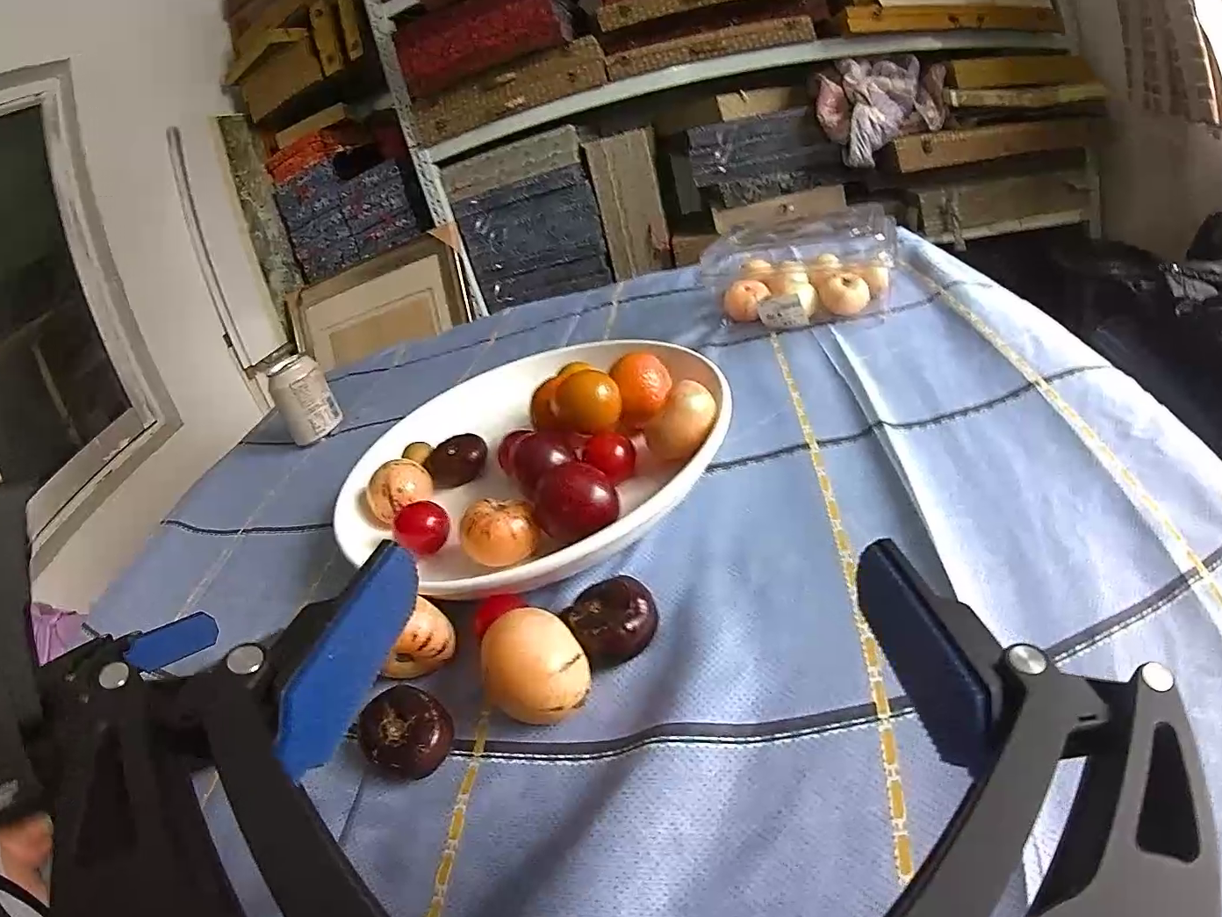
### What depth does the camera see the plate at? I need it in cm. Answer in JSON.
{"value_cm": 42.1}

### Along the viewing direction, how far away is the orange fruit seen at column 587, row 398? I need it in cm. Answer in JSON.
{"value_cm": 30.1}

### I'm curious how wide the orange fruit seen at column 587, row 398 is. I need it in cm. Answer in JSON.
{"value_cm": 3.7}

